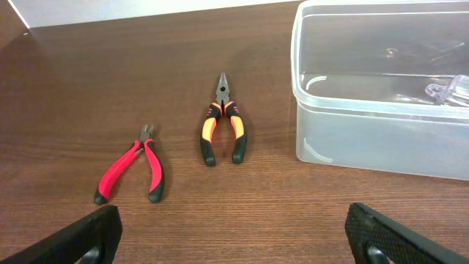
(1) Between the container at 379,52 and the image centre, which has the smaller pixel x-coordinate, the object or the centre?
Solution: the centre
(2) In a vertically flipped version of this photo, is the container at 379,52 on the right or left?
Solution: right
